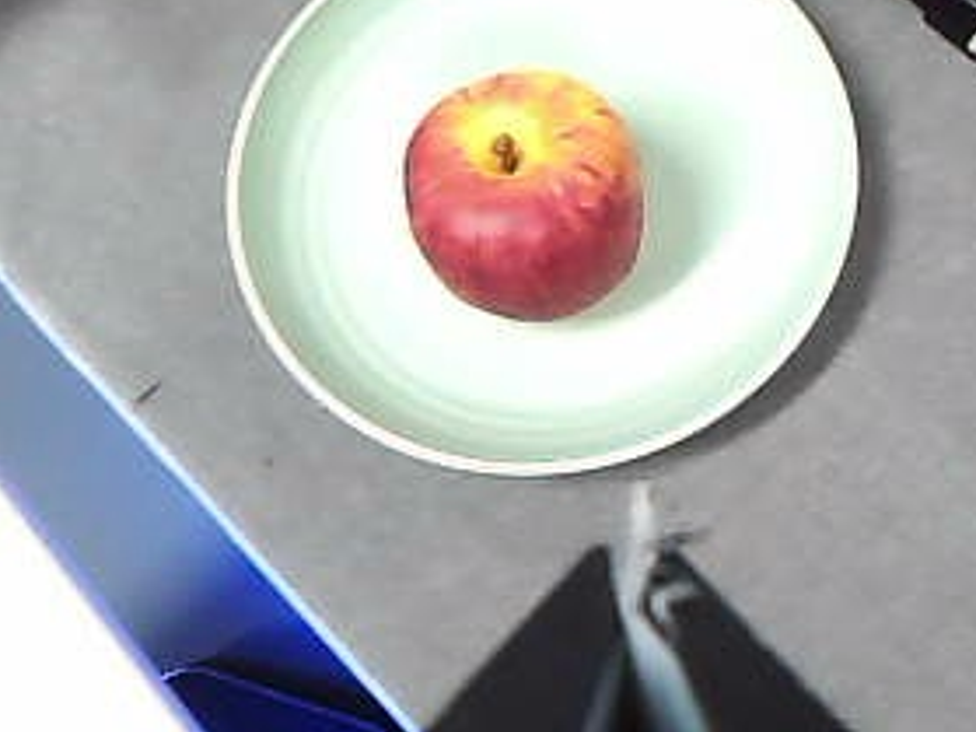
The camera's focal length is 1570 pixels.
**Compared to 13 centimetres, is the apple near (526, 201) wider? Reply YES or NO.**
NO

**Camera-to-apple near (526, 201) range (cm)?**
44.6

